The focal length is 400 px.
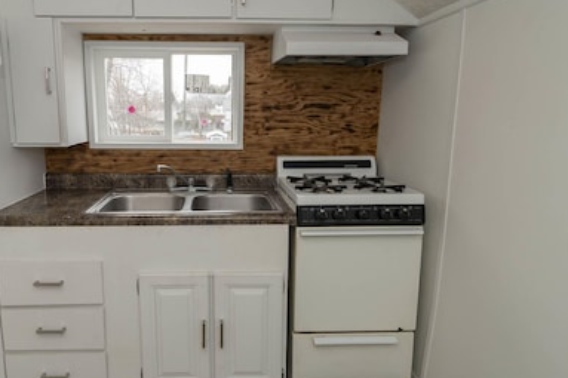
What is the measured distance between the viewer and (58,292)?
66.3 inches

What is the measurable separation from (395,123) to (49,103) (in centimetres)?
185

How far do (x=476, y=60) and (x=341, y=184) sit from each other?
0.84m

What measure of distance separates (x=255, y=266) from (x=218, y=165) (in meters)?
0.86

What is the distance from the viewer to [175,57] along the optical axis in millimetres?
2379

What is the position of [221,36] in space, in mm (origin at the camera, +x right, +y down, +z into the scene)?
(-378, -890, 2335)

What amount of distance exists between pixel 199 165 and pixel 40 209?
0.97 metres

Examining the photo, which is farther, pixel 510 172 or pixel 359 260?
pixel 359 260

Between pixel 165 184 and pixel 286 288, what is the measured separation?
1010 mm

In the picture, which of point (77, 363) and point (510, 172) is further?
point (77, 363)

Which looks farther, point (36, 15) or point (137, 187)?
point (137, 187)

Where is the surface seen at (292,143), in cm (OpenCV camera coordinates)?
(4, -29, 256)

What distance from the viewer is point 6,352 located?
1.68 metres

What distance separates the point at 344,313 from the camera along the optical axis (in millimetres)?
1963

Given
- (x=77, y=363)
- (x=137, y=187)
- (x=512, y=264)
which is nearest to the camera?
(x=512, y=264)

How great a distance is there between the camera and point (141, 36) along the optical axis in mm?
2271

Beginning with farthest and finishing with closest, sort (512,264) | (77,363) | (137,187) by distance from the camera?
(137,187) > (77,363) > (512,264)

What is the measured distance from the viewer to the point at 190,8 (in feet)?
6.18

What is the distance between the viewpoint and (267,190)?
246 centimetres

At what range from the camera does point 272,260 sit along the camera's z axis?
6.09 ft

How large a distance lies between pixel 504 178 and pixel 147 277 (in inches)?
57.5

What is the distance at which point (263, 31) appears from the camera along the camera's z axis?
2.24 metres

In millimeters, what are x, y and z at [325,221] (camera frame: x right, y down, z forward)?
(174, 149, 1858)
